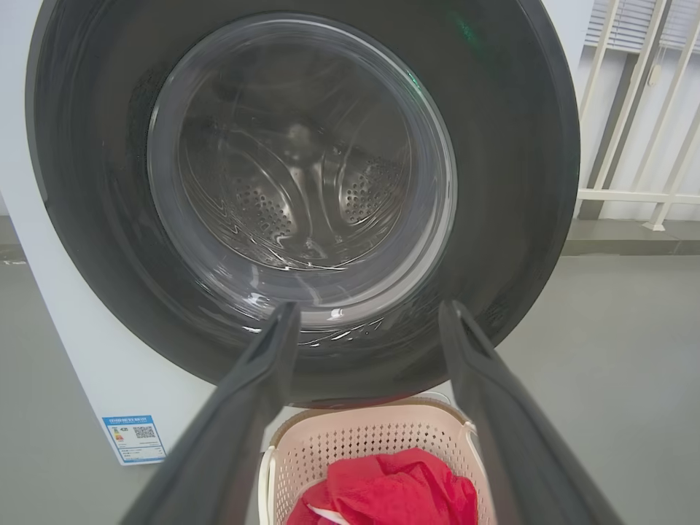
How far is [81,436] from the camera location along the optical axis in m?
0.610

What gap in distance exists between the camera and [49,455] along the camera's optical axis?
575 millimetres

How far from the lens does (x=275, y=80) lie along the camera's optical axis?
34.1 cm

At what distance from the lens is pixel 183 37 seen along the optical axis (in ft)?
0.950

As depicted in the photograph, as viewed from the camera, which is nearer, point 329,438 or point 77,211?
point 77,211

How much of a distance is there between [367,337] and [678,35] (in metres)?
1.535

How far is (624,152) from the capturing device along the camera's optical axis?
133.6 centimetres

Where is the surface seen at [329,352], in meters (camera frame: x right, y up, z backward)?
(-0.023, -0.108, -0.426)

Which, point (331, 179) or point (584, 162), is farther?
point (584, 162)

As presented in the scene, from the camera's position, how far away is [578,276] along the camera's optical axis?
1153mm

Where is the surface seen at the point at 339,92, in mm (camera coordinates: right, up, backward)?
(-10, 172, -352)

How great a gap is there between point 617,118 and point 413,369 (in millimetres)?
1461

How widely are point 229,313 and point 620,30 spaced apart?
59.51 inches

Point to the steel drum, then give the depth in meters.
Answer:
(300,197), 0.417 meters

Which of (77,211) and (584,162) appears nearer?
(77,211)

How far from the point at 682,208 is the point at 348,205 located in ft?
5.940

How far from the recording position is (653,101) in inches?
47.88

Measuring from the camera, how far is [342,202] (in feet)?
1.377
